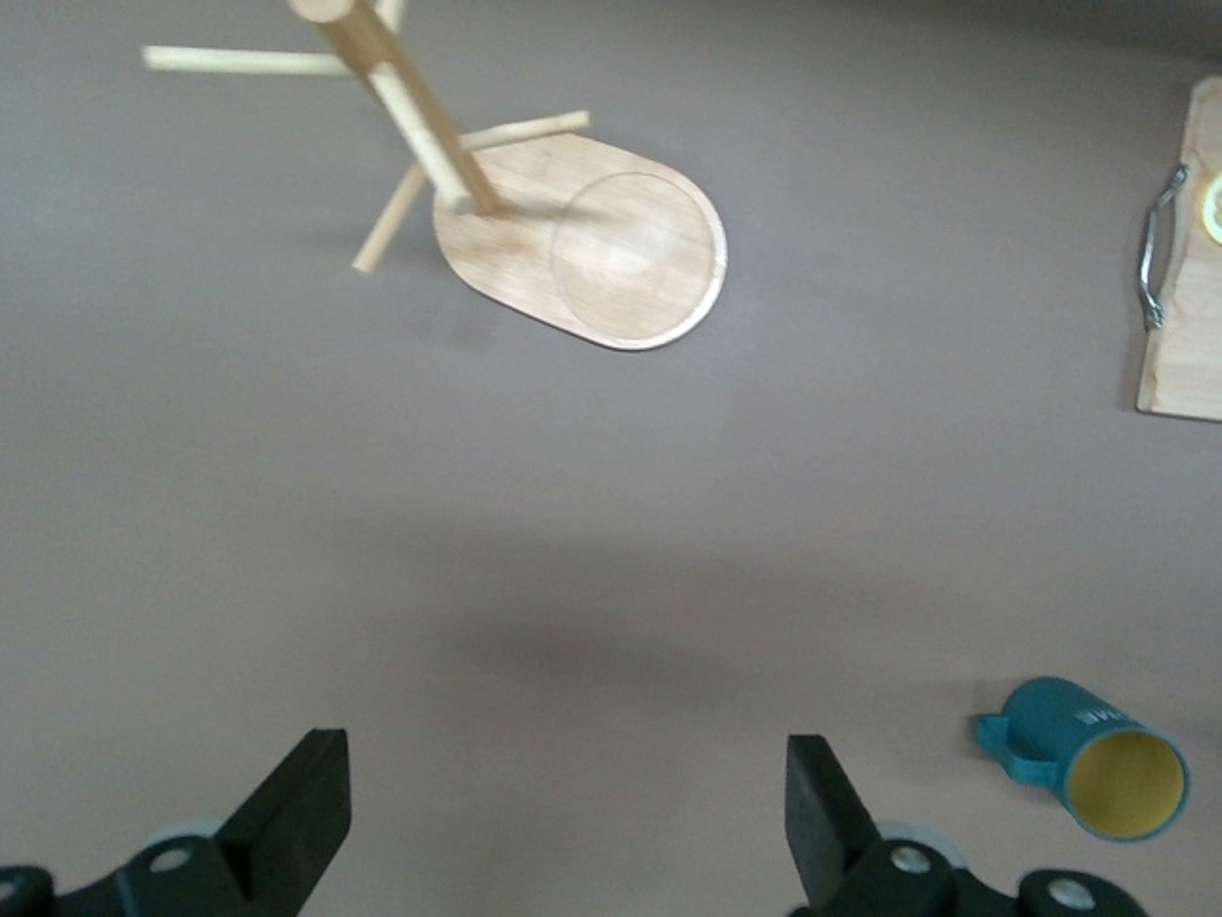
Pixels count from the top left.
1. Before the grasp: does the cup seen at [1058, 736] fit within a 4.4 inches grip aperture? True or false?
True.
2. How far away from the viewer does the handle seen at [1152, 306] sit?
Roughly 21.1 inches.
